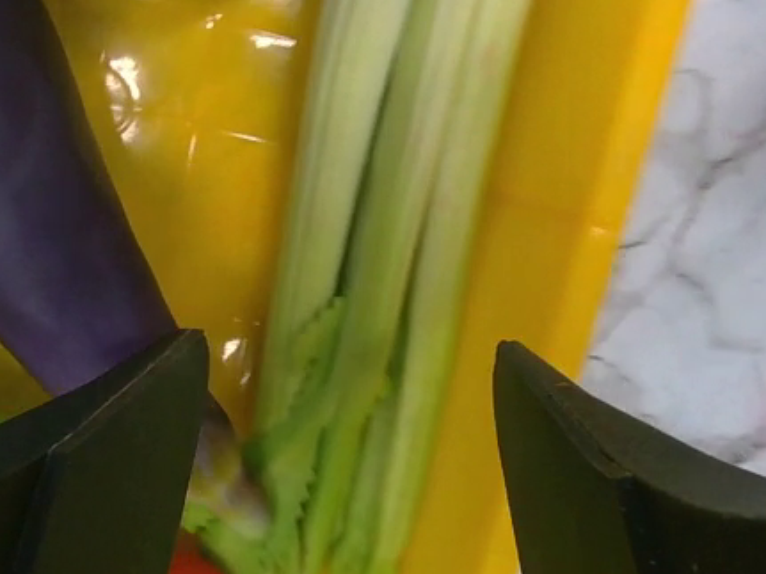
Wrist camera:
Depth-wise, along the approach, the yellow tray near (610, 157) lies in front of the fingers by 3.6 centimeters.
Moving straight along its axis, the tool tip reaches the level of the leek near (397, 157) after 5.4 centimeters.
